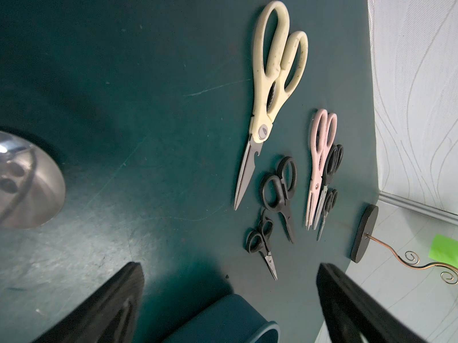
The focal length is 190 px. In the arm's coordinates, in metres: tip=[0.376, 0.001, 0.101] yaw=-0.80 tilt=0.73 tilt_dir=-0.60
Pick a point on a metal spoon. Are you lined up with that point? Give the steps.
Metal spoon: at (11, 179)
Going straight down, the gripper lands at: (160, 204)
Offset right in the image: about -0.071 m
Offset up in the image: about 0.046 m
Image right, in the arm's axes = (cos(yaw), sin(yaw)) = (cos(-0.80), sin(-0.80)) = (0.697, -0.717)
Image up, in the arm's axes = (-sin(yaw), cos(yaw)) = (0.717, 0.697)
Move = offset right * image right + offset up * image up = -0.071 * (0.697, -0.717) + 0.046 * (0.717, 0.697) = (-0.017, 0.083) m
Target = tip + move = (0.376, 0.001) + (-0.017, 0.083) = (0.359, 0.084) m
Distance to move = sqrt((-0.017)^2 + 0.083^2) = 0.085 m
Lined up (within 0.02 m)? 0.085 >= 0.02, so no
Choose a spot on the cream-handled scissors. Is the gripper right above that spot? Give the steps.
Cream-handled scissors: at (270, 80)
Going straight down, the gripper lands at: (160, 204)
Offset right in the image: about 0.118 m
Offset up in the image: about 0.092 m
Image right, in the arm's axes = (cos(yaw), sin(yaw)) = (cos(-0.80), sin(-0.80)) = (0.697, -0.717)
Image up, in the arm's axes = (-sin(yaw), cos(yaw)) = (0.717, 0.697)
Move = offset right * image right + offset up * image up = 0.118 * (0.697, -0.717) + 0.092 * (0.717, 0.697) = (0.148, -0.020) m
Target = tip + move = (0.376, 0.001) + (0.148, -0.020) = (0.524, -0.019) m
Distance to move = sqrt(0.148^2 + (-0.020)^2) = 0.149 m
Lined up (within 0.02 m)? 0.149 >= 0.02, so no
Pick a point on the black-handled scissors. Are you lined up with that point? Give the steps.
Black-handled scissors: at (280, 206)
Going straight down, the gripper lands at: (160, 204)
Offset right in the image: about 0.159 m
Offset up in the image: about -0.059 m
Image right, in the arm's axes = (cos(yaw), sin(yaw)) = (cos(-0.80), sin(-0.80)) = (0.697, -0.717)
Image up, in the arm's axes = (-sin(yaw), cos(yaw)) = (0.717, 0.697)
Move = offset right * image right + offset up * image up = 0.159 * (0.697, -0.717) + (-0.059) * (0.717, 0.697) = (0.069, -0.155) m
Target = tip + move = (0.376, 0.001) + (0.069, -0.155) = (0.445, -0.154) m
Distance to move = sqrt(0.069^2 + (-0.155)^2) = 0.170 m
Lined up (within 0.02 m)? 0.170 >= 0.02, so no
